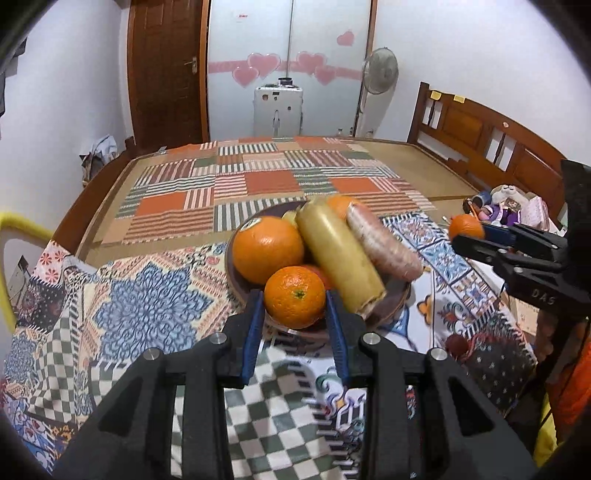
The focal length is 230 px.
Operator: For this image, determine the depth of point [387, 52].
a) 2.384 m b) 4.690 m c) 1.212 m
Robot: c
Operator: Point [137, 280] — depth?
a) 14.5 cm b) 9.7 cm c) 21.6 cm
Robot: c
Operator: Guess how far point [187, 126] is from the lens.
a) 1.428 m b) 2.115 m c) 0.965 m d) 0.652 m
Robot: b
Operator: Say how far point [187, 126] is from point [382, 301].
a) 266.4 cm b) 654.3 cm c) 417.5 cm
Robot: a
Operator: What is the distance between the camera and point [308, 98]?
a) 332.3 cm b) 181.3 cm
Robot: b
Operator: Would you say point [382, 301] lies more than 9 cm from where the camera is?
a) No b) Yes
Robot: b
